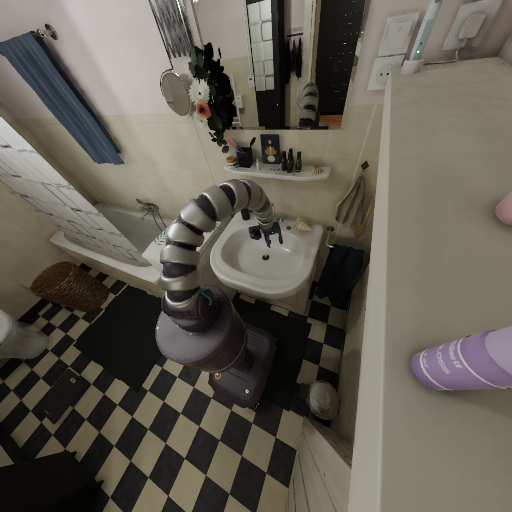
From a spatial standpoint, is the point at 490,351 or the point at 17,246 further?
the point at 17,246

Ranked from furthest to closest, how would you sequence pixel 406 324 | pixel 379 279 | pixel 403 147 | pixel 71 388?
pixel 71 388, pixel 403 147, pixel 379 279, pixel 406 324

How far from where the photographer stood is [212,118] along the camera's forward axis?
3.017 feet

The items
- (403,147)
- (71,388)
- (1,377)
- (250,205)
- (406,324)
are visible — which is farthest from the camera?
(1,377)

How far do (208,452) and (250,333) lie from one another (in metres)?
0.807

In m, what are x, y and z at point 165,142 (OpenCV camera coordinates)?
(-0.613, -0.769, 1.230)

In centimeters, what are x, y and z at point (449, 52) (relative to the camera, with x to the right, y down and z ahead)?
(58.4, -61.4, 54.7)

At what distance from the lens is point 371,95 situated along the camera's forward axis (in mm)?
680

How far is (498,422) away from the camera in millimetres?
102

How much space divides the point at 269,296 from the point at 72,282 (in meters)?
2.031

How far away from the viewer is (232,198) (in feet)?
1.822

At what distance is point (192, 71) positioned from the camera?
79.3 cm

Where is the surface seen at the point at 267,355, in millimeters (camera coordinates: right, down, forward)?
(88, 761, 1389)

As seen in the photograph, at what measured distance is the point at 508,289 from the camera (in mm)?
143

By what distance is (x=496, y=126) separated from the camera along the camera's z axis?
0.292 m

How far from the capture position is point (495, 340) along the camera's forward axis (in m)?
0.074

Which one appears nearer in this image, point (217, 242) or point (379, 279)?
point (379, 279)

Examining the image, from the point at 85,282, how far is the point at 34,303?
0.861m

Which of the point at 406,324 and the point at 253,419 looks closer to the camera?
the point at 406,324

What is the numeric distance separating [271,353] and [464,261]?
146.5 centimetres

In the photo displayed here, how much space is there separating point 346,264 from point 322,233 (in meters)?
0.251

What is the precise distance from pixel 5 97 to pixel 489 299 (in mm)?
3020

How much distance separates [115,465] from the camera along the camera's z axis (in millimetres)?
1274
